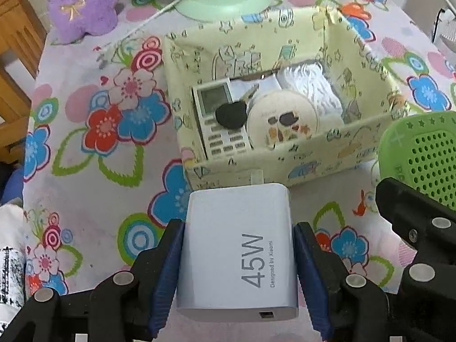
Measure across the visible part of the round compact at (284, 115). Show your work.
Physical size: about 7.0 cm
Edges: (246, 126), (314, 108)
Size in pixels = sqrt((314 - 246)^2 + (126 - 108)^2) = 70 px
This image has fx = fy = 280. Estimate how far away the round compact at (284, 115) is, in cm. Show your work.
Distance = focal length * physical size / size in pixels = 280 * 7.0 / 70 = 28.0 cm
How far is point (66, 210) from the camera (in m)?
0.266
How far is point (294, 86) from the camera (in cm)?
30.3
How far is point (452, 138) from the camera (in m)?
0.122
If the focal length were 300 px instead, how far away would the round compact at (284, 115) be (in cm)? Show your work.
Distance = focal length * physical size / size in pixels = 300 * 7.0 / 70 = 30.0 cm
